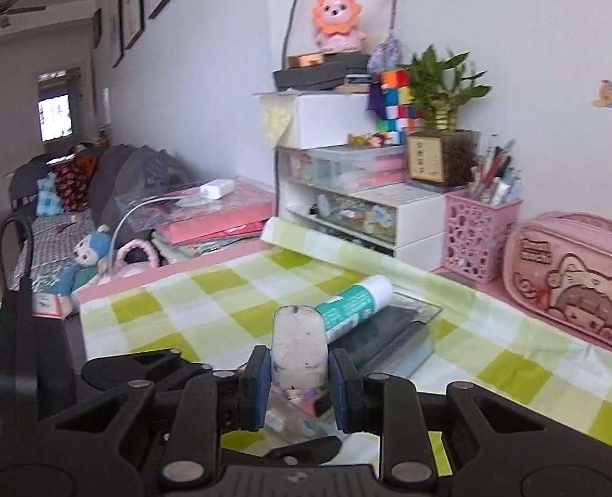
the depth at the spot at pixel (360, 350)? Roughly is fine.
approximately 269 millimetres
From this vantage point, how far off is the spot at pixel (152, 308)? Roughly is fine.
approximately 418 millimetres
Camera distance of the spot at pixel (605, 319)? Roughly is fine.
approximately 292 millimetres
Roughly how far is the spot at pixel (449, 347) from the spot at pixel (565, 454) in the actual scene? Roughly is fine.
approximately 297 millimetres
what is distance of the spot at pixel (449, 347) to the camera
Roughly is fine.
approximately 332 millimetres
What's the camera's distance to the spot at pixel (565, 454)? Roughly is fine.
approximately 52 millimetres
